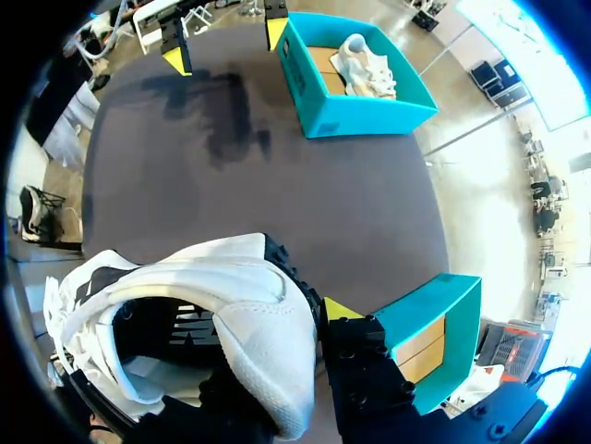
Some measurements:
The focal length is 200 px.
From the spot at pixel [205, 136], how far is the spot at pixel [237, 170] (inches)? around 4.6 in
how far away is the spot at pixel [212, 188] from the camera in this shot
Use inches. around 13.3 in
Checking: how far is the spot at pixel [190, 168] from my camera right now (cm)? around 32.9 cm
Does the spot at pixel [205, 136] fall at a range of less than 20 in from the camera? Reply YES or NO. YES
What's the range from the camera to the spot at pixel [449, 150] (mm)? around 1593 mm
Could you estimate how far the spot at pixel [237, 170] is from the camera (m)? around 0.351 m
